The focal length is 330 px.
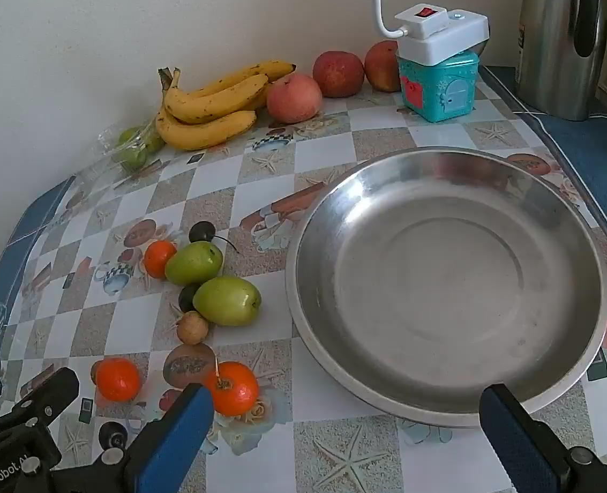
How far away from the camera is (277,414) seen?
0.20m

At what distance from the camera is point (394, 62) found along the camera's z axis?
0.39m

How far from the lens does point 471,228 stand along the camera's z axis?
0.816 feet

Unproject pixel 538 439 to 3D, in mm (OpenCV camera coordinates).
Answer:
(60, 48, 57)

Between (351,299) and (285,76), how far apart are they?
32.0cm

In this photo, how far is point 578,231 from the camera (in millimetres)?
187

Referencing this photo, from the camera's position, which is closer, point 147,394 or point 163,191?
point 147,394

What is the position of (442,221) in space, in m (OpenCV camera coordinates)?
(0.117, -0.024, 0.261)

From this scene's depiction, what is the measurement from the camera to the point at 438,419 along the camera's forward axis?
14.0cm

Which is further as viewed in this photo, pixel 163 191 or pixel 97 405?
pixel 163 191

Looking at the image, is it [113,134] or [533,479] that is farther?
[113,134]

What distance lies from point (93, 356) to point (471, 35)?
52.4 cm

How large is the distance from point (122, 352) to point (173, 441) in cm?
23.9

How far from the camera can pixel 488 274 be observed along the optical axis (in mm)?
219

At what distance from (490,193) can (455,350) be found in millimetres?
150

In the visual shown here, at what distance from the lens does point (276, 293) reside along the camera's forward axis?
260 mm

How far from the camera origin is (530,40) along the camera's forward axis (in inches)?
11.67
